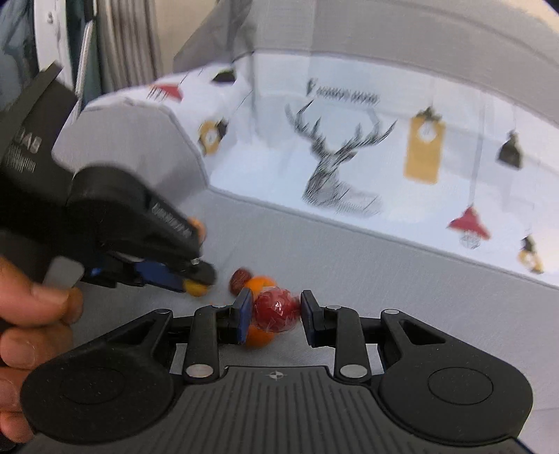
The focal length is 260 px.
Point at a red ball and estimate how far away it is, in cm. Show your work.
Location: (276, 313)
Edges: (276, 287), (276, 332)
Span in the image = 332 − 287 = 45 px
Actual span ≈ 2.5 cm
Depth = focal length × actual span / span in the image = 260 × 2.5 / 45 = 14.4 cm
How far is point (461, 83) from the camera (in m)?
0.30
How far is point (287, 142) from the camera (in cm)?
45.6
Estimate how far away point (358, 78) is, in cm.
37.6
